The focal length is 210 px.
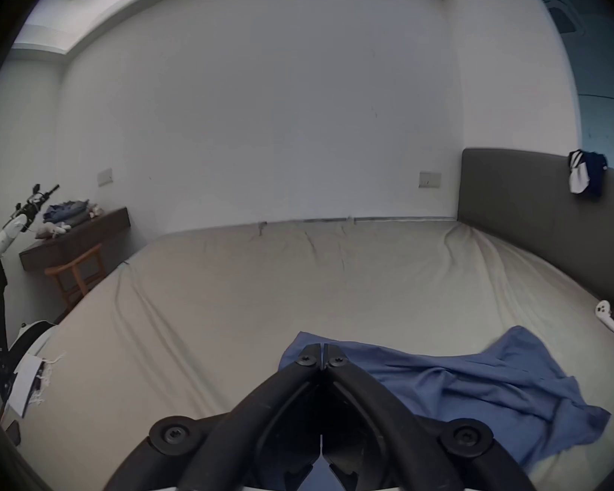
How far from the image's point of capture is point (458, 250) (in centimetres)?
74.4

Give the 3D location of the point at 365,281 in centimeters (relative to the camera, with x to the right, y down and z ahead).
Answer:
(16.9, 10.4, 59.7)

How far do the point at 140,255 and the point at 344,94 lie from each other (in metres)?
1.37

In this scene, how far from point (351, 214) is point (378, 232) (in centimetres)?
29.6

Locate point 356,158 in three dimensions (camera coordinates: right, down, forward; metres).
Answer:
(0.272, -0.492, 1.119)

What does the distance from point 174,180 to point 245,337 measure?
3.638 feet

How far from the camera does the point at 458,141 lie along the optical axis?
1.07m

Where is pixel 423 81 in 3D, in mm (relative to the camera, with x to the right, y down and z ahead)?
(698, -1040, 936)

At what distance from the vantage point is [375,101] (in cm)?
99.8

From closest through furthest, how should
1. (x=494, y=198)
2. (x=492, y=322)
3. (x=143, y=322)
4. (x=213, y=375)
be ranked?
(x=213, y=375) < (x=492, y=322) < (x=143, y=322) < (x=494, y=198)

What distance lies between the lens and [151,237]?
3.930 feet

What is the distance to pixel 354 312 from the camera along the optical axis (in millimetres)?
469

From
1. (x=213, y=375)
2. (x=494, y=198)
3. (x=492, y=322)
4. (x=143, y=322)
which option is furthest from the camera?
(x=494, y=198)

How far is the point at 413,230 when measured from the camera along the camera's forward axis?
999 millimetres

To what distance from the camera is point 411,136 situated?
1073 millimetres

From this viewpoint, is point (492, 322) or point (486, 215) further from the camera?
point (486, 215)

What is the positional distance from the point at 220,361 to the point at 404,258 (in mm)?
658

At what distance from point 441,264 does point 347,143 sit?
80.8cm

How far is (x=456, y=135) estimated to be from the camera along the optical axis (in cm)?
106.1

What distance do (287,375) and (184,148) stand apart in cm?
133.0

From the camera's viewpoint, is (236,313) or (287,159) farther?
(287,159)

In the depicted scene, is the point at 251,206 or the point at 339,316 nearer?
the point at 339,316

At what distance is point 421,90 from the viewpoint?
0.96 metres
